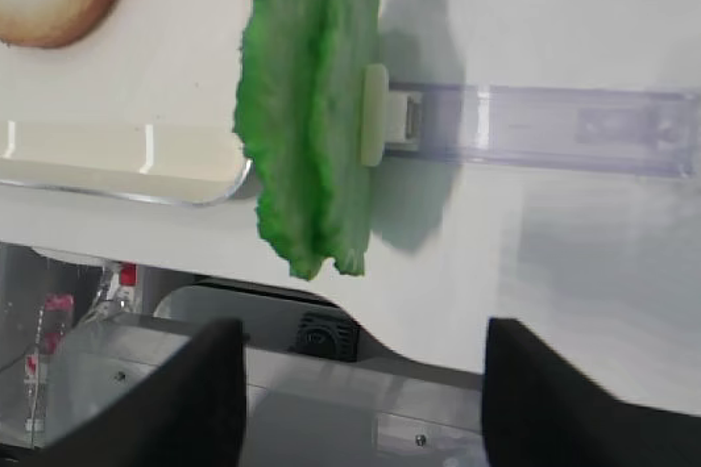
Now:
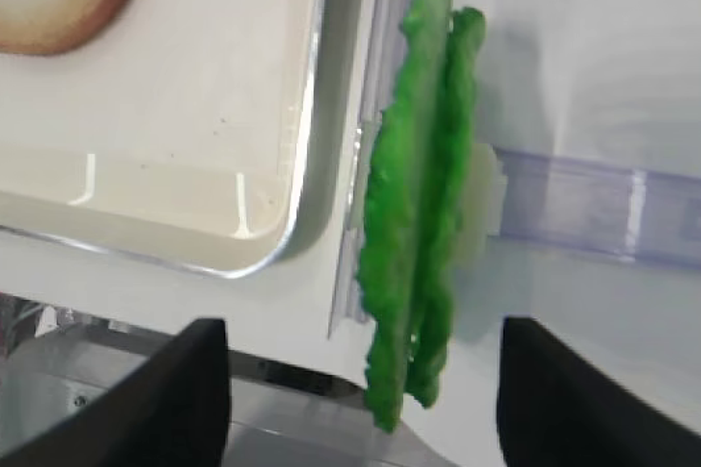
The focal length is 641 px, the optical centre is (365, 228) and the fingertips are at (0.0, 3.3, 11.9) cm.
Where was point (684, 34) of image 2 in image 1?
out of view
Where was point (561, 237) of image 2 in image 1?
[472, 151]
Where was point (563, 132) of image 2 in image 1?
[471, 65]
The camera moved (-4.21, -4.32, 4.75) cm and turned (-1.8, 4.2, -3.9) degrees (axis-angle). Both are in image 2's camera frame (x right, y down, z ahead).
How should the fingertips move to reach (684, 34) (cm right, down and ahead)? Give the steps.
Match in image 1: out of view, so can't triangulate
Estimated depth ≈ 22.4 cm
Right of the camera ≈ 11.0 cm
Down from the camera ≈ -6.7 cm
Offset = (right, down, depth) - fingertips = (11.0, -6.7, 22.4) - (0.0, 3.3, 11.9) = (11.0, -10.0, 10.5) cm
Is that point where the fingertips would close? no
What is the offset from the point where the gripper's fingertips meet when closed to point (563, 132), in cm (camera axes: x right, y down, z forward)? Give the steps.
Match in image 1: (471, 65)
Lens distortion: small
Without the rotation = (471, 65) rotated by (1.8, -4.2, 3.9) degrees = (435, 51)
Parallax in x = 435 - 563 = -128 px
Pixels from centre = 435 - 365 = 70 px
Depth = (focal length * move right - pixels from centre * move ahead) / parallax = (641 * (-4.21) - 70 * 4.75) / (-128) = (-2698.61 - 332.5) / (-128) = -3031.11 / (-128) = 23.7 cm
Right of the camera = (x - centre x) * depth / focal length = (563 - 365) * 23.7 / 641 = 7.3 cm
Down from the camera = (y - centre y) * depth / focal length = (132 - 228) * 23.7 / 641 = -3.5 cm
Offset = (right, down, depth) - fingertips = (7.3, -3.5, 23.7) - (0.0, 3.3, 11.9) = (7.3, -6.8, 11.8) cm
Is that point where the fingertips would close? no
